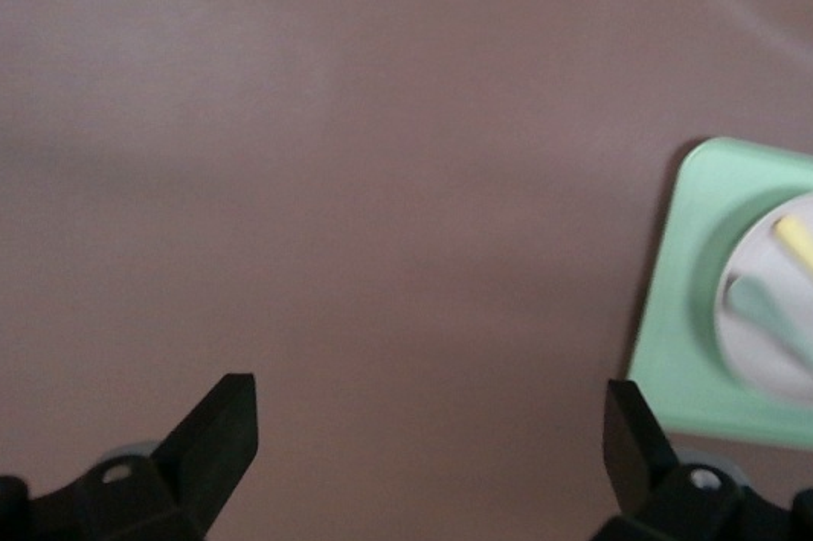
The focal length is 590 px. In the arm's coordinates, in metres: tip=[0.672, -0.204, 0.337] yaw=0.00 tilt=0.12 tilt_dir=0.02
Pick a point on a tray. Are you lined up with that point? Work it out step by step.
Tray: pixel (732, 179)
Where the gripper would land: (407, 230)
Offset right in the picture: about 0.287 m
Offset up in the picture: about 0.036 m
Picture right, in the arm's axes = (cos(yaw), sin(yaw)) = (cos(0.00), sin(0.00)) = (1.000, 0.000)
Picture up, in the arm's axes = (-sin(yaw), cos(yaw)) = (0.000, 1.000)
Move = offset right * picture right + offset up * picture up = 0.287 * (1.000, 0.000) + 0.036 * (0.000, 1.000) = (0.287, 0.036) m
New position = tip + move = (0.672, -0.204) + (0.287, 0.036) = (0.959, -0.168) m
Distance to move = sqrt(0.287^2 + 0.036^2) = 0.289 m
Lined up (within 0.02 m)? 0.289 >= 0.02, so no
